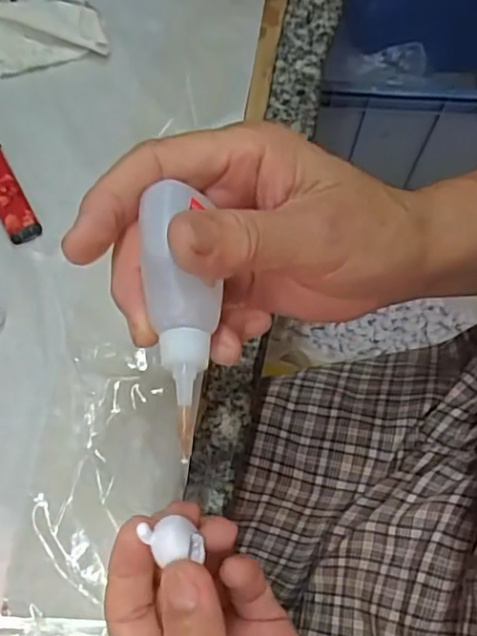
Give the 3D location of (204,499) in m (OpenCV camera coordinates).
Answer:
(-0.016, 0.088, 0.279)

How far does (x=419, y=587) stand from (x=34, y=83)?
1.238 feet

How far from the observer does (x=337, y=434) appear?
1.224 feet

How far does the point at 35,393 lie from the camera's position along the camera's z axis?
29.1 centimetres

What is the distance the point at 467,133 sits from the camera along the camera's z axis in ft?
3.810

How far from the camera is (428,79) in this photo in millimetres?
1525

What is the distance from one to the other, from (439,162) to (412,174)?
0.048 meters

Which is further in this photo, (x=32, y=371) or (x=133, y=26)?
(x=133, y=26)

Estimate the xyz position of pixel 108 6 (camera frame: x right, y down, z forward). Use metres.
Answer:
(-0.087, -0.198, 0.431)

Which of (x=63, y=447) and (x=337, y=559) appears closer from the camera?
(x=63, y=447)

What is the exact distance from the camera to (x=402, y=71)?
4.910ft

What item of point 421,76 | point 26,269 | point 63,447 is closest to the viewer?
point 63,447

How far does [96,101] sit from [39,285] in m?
0.134

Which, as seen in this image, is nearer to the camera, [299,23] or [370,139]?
[299,23]

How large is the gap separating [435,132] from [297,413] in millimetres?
914

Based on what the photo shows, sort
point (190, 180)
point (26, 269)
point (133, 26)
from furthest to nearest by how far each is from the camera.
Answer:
point (133, 26) > point (26, 269) > point (190, 180)

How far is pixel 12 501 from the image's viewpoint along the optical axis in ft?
0.867

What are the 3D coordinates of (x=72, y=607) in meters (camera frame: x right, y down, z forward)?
(-0.073, 0.127, 0.240)

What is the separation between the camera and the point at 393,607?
0.312 metres

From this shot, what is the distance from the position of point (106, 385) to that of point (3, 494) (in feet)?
0.239

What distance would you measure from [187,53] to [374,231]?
0.823 ft

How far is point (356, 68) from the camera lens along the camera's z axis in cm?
153.1

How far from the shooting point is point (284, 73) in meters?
0.430
